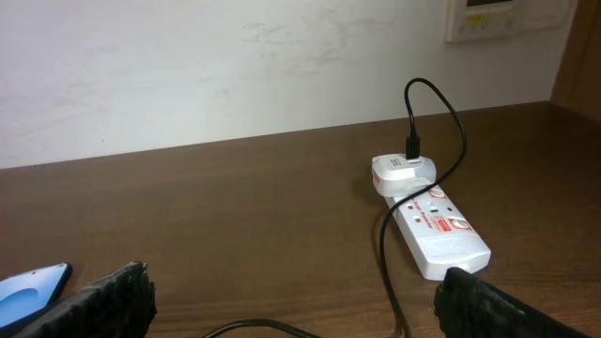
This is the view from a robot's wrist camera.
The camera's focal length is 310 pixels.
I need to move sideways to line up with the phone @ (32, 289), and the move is 282 mm left.
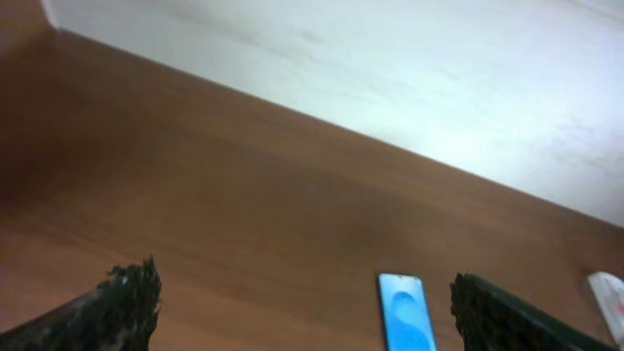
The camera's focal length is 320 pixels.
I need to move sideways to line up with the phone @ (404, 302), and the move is 138 mm right.
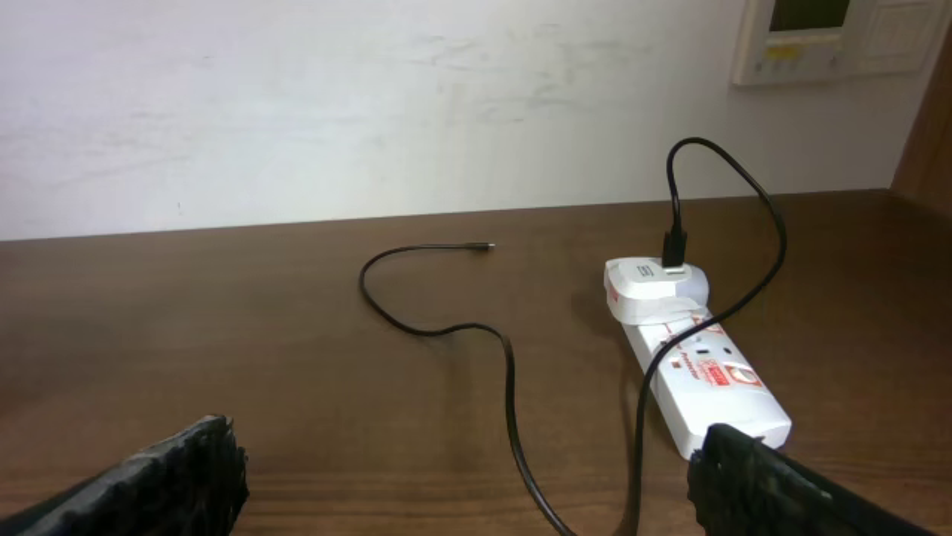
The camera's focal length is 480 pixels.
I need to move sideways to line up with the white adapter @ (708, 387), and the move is 147 mm right.
